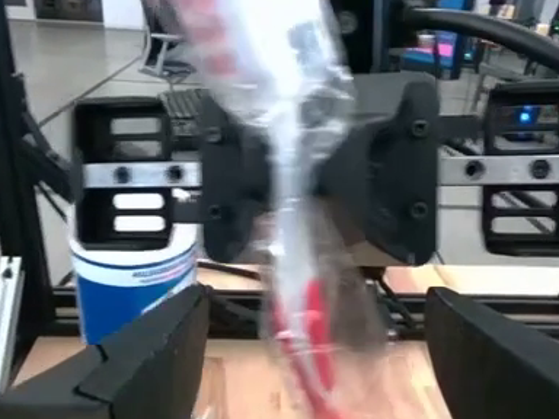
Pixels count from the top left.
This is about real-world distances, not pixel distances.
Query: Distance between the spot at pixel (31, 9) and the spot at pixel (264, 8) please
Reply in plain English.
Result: 6216 millimetres
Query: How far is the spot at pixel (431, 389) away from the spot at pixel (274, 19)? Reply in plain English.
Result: Roughly 516 millimetres in a straight line.
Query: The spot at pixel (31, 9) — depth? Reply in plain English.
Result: Somewhere near 5216 millimetres.
